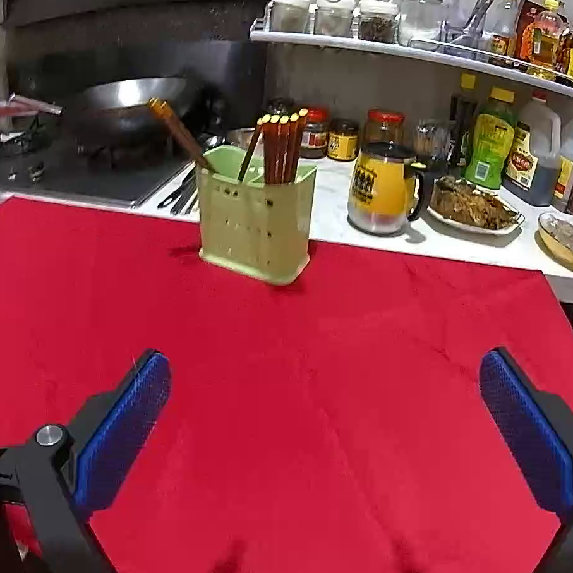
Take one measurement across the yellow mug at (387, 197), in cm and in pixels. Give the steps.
Physical size ≈ 14.3 cm
Edges: (382, 233), (396, 143)
Apparent size = √((396 - 382)² + (233 - 143)²) = 91 px
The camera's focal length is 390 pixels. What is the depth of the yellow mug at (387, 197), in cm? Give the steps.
Distance from the camera = focal length × physical size / apparent size = 390 × 14.3 / 91 = 61.3 cm
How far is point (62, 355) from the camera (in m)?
0.33
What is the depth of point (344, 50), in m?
0.83
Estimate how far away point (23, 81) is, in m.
0.91
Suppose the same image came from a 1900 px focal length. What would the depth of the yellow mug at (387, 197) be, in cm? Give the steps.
Distance from the camera = focal length × physical size / apparent size = 1900 × 14.3 / 91 = 298.6 cm
